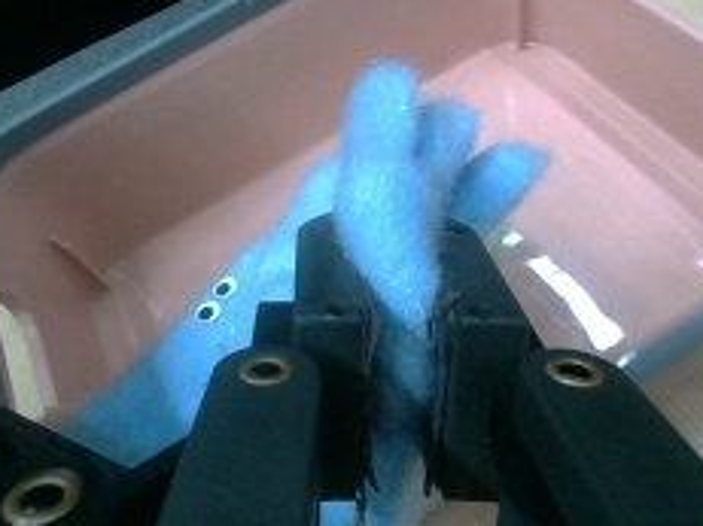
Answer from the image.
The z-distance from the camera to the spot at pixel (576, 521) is 57 millimeters.
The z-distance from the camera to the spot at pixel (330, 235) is 100 millimeters.
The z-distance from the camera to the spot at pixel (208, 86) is 265 millimeters.
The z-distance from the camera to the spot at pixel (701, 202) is 260 millimeters.
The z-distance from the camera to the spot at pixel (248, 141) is 292 millimeters.
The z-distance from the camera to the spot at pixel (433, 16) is 295 millimeters.
